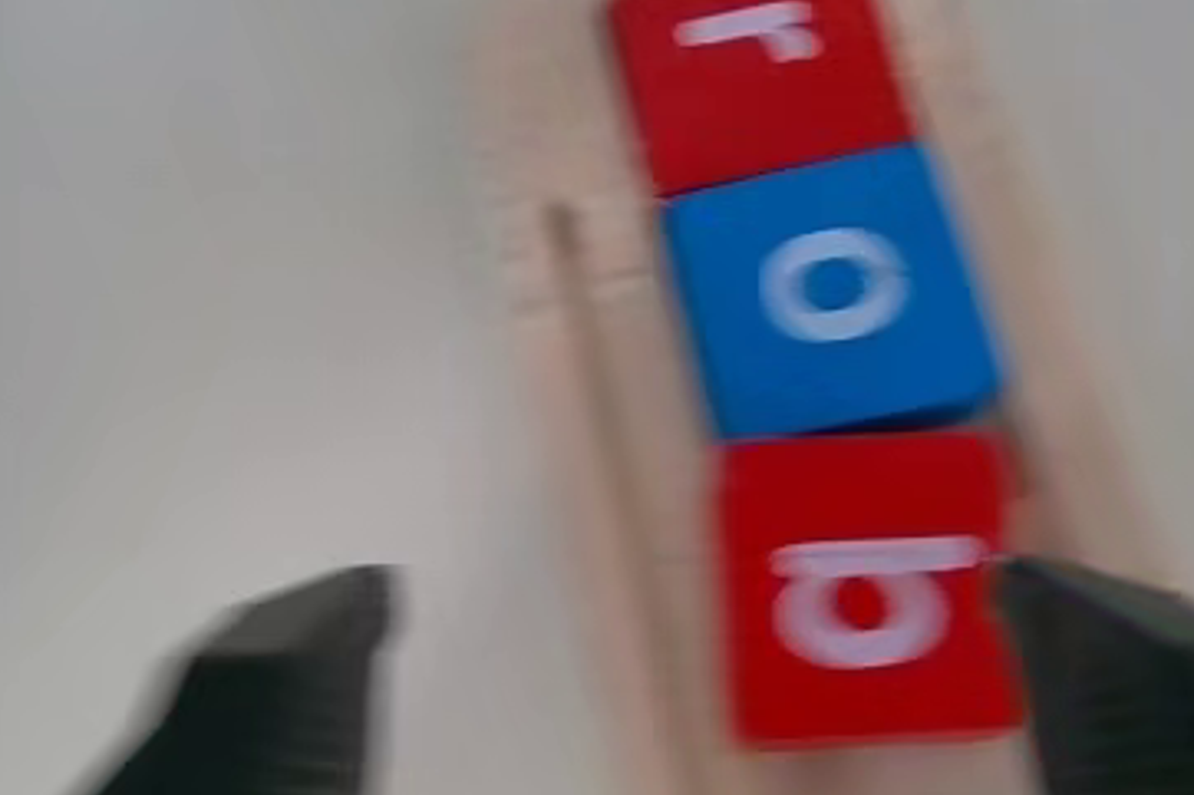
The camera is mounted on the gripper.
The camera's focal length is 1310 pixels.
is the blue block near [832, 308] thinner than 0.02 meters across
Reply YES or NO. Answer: NO.
